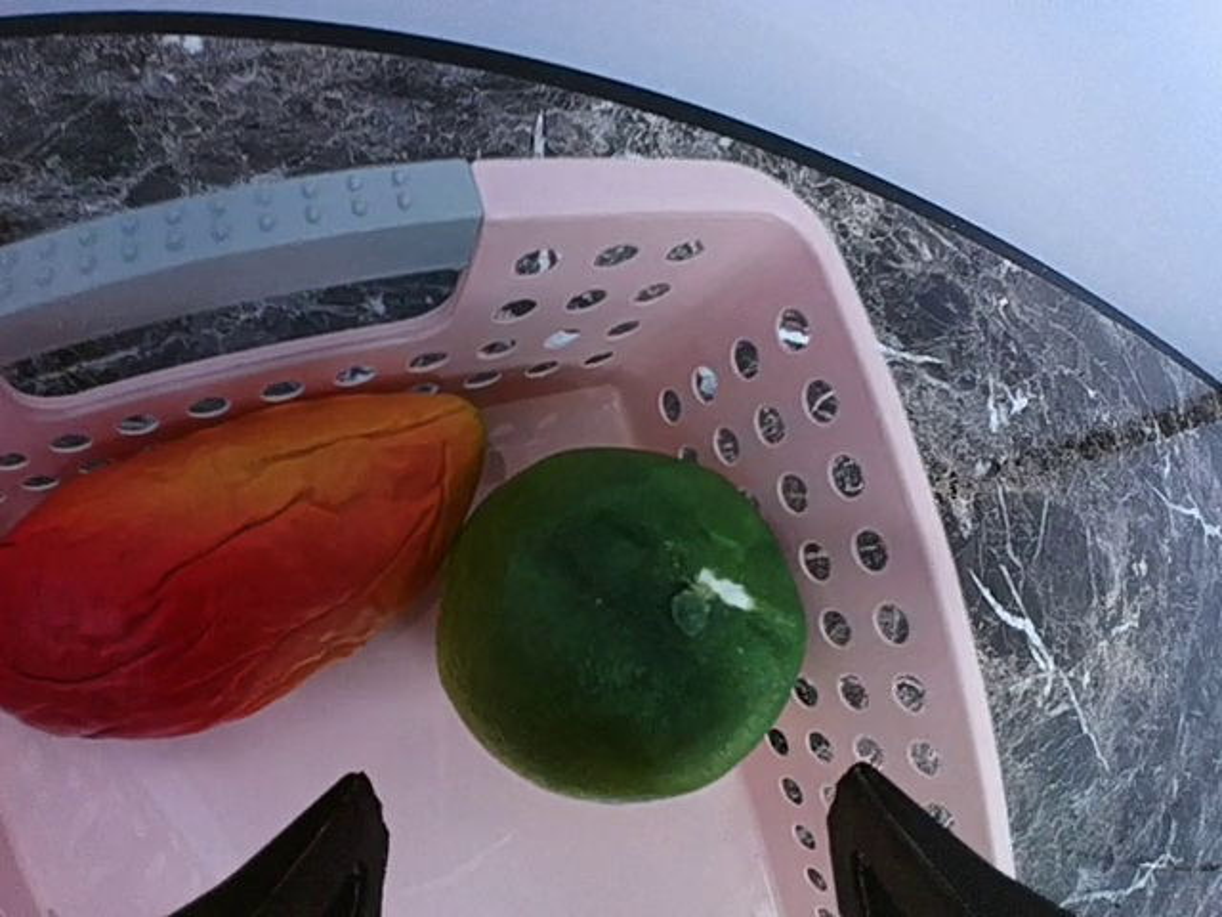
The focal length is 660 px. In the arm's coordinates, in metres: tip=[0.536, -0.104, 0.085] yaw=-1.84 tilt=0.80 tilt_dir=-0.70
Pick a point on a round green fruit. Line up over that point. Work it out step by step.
Round green fruit: at (621, 639)
Going straight down, the gripper lands at: (577, 791)
Gap right in the image ≈ 0.005 m
Gap up in the image ≈ 0.027 m
Image right, in the arm's axes = (cos(yaw), sin(yaw)) = (cos(-1.84), sin(-1.84)) = (-0.266, -0.964)
Image up, in the arm's axes = (-sin(yaw), cos(yaw)) = (0.964, -0.266)
Move = gap right × image right + gap up × image up = 0.005 × (-0.266, -0.964) + 0.027 × (0.964, -0.266) = (0.025, -0.012) m
Target = tip + move = (0.536, -0.104) + (0.025, -0.012) = (0.561, -0.116) m
Distance to move = √(0.025² + (-0.012)²) = 0.028 m
Lined up before the move (within 0.02 m)? 0.028 ≥ 0.02, so no
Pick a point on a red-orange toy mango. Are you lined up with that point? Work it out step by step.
Red-orange toy mango: at (193, 577)
Going straight down, the gripper lands at: (577, 791)
Gap right in the image ≈ -0.065 m
Gap up in the image ≈ 0.034 m
Image right, in the arm's axes = (cos(yaw), sin(yaw)) = (cos(-1.84), sin(-1.84)) = (-0.266, -0.964)
Image up, in the arm's axes = (-sin(yaw), cos(yaw)) = (0.964, -0.266)
Move = gap right × image right + gap up × image up = -0.065 × (-0.266, -0.964) + 0.034 × (0.964, -0.266) = (0.050, 0.054) m
Target = tip + move = (0.536, -0.104) + (0.050, 0.054) = (0.586, -0.050) m
Distance to move = √(0.050² + 0.054²) = 0.074 m
Lined up (within 0.02 m)? 0.074 ≥ 0.02, so no
